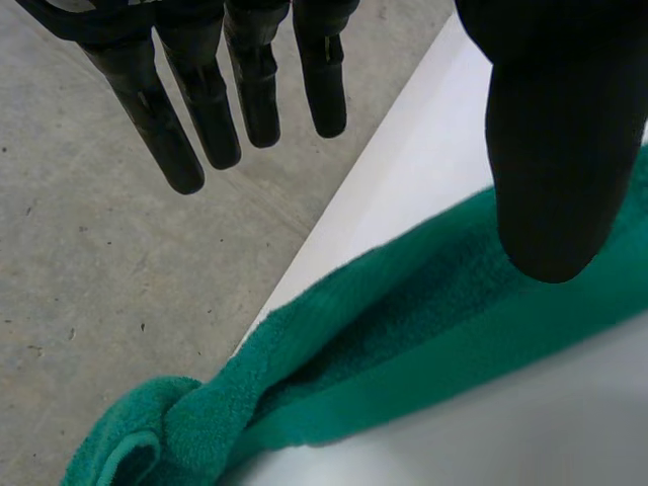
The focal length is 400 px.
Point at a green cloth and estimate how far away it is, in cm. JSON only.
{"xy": [430, 316], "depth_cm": 14.6}
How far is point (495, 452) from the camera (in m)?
0.105
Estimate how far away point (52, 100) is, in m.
0.431
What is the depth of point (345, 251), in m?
0.343
